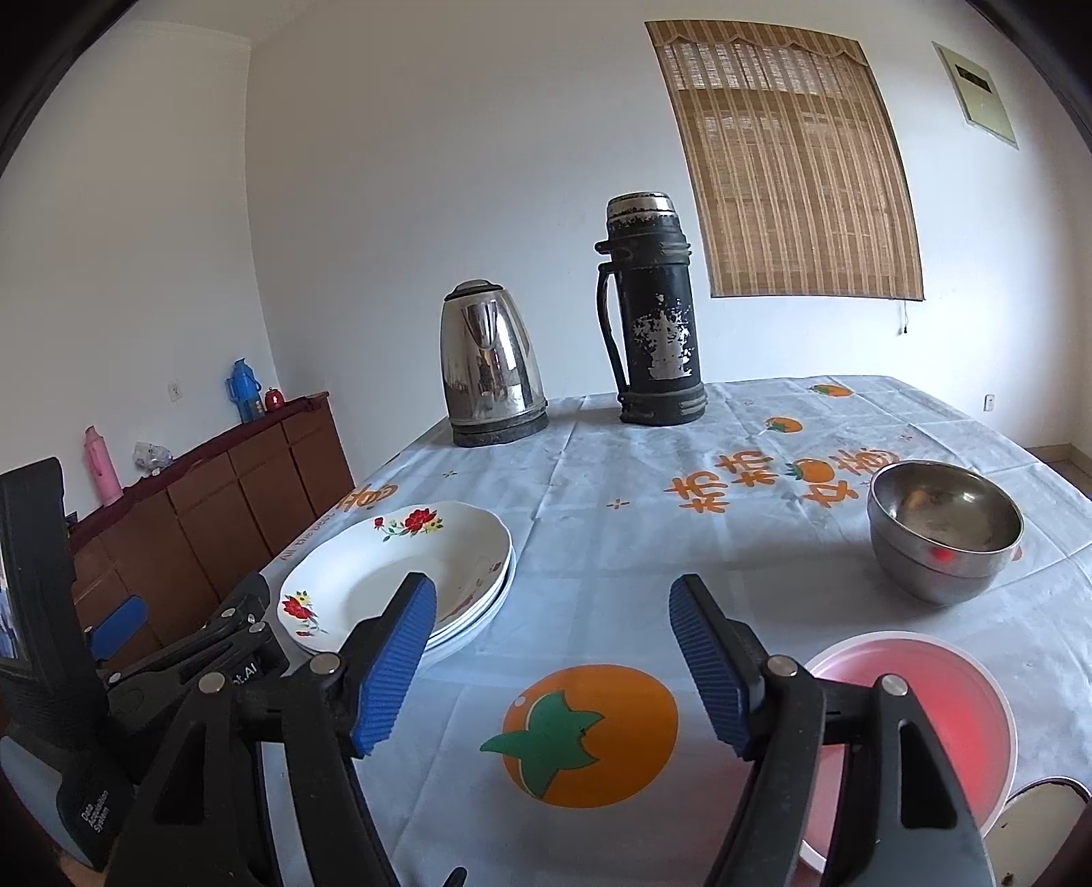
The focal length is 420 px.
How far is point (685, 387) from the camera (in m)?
0.559
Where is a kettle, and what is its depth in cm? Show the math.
Pixel: (495, 396)
Edges: (441, 370), (533, 353)
Apparent size = √((533 - 441)² + (370 - 353)²) = 94 px
Real size ≈ 14.6 cm
Depth = focal length × real size / apparent size = 420 × 14.6 / 94 = 65.2 cm
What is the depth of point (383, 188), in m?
1.683
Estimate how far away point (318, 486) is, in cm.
217.5
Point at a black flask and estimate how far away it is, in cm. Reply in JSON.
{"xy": [646, 244], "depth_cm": 48.4}
